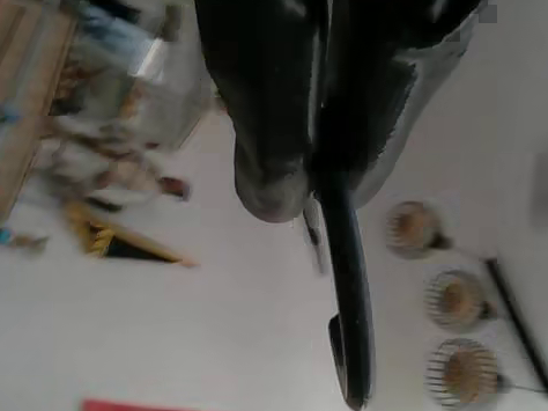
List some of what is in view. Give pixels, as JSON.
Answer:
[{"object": "hanger", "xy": [345, 302]}]

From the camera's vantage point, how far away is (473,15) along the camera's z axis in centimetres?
6.4

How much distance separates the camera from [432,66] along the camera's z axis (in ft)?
0.210

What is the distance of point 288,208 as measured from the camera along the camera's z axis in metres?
0.090

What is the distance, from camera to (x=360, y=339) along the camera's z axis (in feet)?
0.248

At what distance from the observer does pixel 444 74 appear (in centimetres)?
6.5

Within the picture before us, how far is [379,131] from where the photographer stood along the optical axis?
7.0cm
